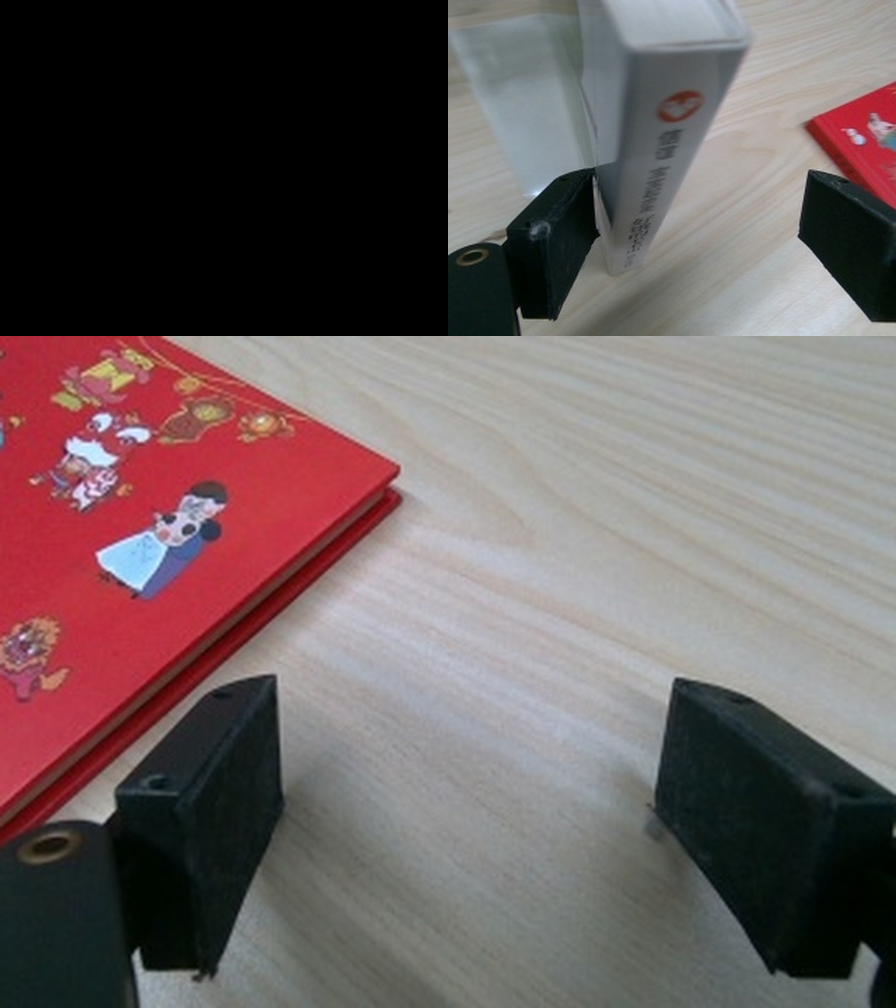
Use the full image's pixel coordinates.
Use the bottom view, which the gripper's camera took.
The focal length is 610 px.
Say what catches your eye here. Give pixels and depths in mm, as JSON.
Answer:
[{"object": "red book", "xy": [30, 572], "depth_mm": 111}]

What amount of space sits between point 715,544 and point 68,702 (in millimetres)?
134

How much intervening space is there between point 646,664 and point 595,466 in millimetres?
57

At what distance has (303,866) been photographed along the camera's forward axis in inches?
3.86

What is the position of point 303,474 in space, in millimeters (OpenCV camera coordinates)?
(-31, -42, 129)

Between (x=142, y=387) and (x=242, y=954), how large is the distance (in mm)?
130

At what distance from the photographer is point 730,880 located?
78mm

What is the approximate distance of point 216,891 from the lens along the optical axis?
0.212 feet

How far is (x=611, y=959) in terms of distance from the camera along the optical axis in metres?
0.09

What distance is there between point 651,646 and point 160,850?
98mm

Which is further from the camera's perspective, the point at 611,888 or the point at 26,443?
the point at 26,443

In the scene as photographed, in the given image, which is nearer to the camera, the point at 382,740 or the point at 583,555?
the point at 382,740

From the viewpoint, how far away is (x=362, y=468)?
0.430ft

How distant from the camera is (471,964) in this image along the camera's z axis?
92mm

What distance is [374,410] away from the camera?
15.8cm

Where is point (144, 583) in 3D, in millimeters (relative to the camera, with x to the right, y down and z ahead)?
(-58, -17, 112)

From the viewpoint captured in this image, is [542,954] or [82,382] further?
[82,382]

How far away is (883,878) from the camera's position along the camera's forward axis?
64 mm
